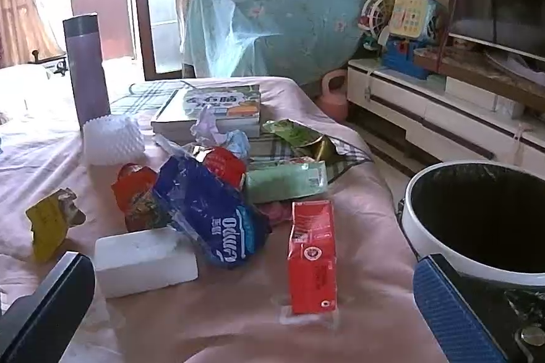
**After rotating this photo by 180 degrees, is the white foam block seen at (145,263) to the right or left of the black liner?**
Right.

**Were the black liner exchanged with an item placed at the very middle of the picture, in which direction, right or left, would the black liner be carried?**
Left.

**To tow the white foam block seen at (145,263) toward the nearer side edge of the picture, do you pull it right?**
No.

